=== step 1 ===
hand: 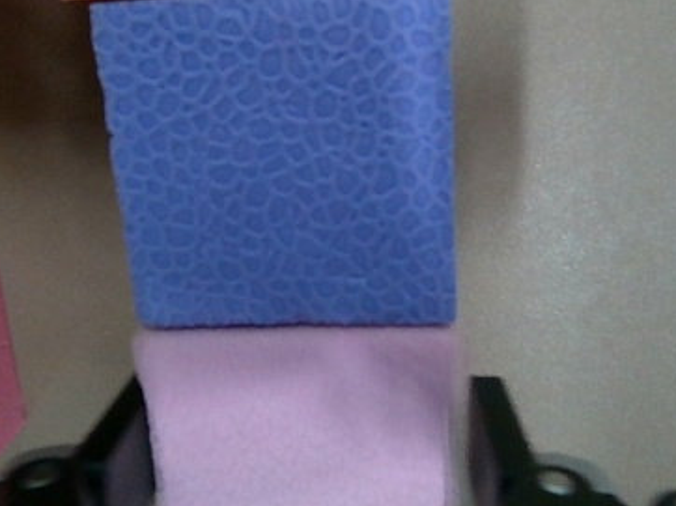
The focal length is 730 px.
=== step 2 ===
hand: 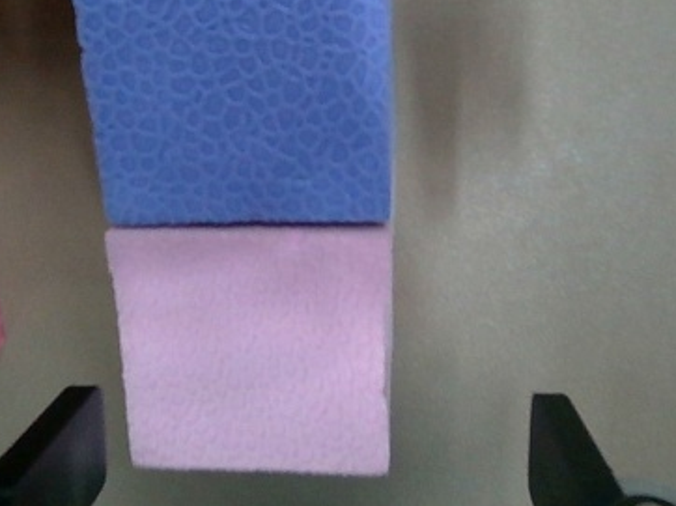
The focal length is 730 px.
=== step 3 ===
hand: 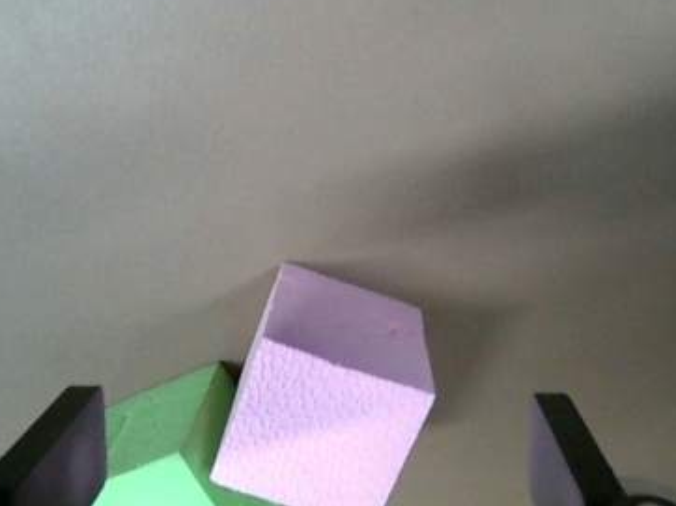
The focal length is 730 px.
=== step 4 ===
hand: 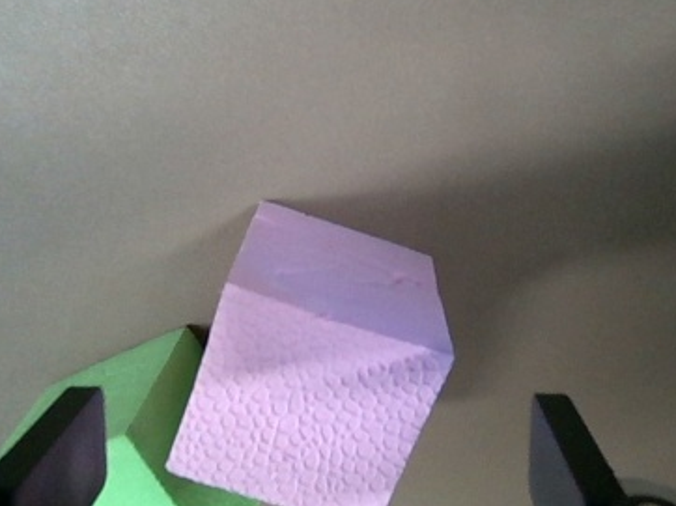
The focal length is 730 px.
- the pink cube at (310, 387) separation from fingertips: 1.8 centimetres.
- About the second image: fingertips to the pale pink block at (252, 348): 1.3 centimetres left, then 2.2 centimetres up, then 0.8 centimetres back.
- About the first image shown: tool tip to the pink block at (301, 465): 2.9 centimetres.
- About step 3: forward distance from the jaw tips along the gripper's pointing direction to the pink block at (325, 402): 6.9 centimetres.
